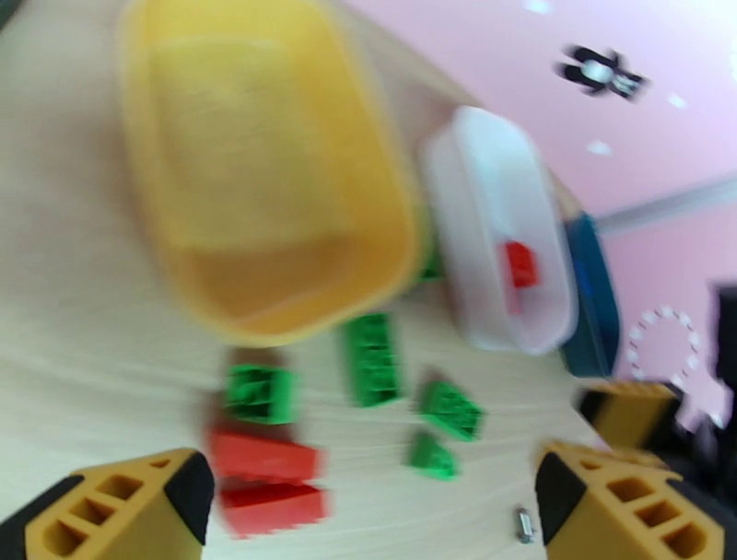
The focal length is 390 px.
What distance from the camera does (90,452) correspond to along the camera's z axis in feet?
0.500

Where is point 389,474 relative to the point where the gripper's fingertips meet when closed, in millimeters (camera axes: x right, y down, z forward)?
(12, 98, 189)

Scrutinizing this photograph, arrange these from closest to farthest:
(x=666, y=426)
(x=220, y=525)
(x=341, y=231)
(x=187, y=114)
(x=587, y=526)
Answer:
(x=587, y=526) → (x=666, y=426) → (x=220, y=525) → (x=187, y=114) → (x=341, y=231)

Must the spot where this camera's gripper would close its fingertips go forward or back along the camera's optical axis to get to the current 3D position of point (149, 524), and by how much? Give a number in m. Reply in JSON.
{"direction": "back", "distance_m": 0.035}

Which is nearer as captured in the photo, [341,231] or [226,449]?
[226,449]

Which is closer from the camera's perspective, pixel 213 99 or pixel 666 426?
pixel 666 426

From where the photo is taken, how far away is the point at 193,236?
215 mm

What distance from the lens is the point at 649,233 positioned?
663 mm

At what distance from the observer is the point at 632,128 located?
475mm

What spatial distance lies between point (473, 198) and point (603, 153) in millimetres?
429

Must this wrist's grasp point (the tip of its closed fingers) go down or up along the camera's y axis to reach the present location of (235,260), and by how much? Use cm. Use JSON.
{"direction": "up", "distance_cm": 6.6}

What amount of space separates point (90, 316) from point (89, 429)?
0.208ft

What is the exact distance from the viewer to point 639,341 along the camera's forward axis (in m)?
0.640

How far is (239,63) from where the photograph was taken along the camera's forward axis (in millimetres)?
250

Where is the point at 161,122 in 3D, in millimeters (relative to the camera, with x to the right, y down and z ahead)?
(-137, -108, 207)

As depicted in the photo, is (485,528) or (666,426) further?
(485,528)

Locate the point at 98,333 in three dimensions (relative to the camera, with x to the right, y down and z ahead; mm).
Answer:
(-151, 25, 171)

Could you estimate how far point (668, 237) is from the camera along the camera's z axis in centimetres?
62.5

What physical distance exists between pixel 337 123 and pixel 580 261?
18.91 inches

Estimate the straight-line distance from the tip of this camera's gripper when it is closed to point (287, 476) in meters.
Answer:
0.132

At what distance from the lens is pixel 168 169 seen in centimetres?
20.8

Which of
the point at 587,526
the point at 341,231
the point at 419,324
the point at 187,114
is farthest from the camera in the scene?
the point at 419,324

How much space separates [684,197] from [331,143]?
0.756 meters

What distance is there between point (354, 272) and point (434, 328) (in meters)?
0.106

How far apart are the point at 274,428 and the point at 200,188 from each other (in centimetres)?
15.9

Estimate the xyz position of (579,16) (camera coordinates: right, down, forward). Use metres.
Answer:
(0.249, -0.325, 0.314)

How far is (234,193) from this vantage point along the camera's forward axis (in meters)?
0.237
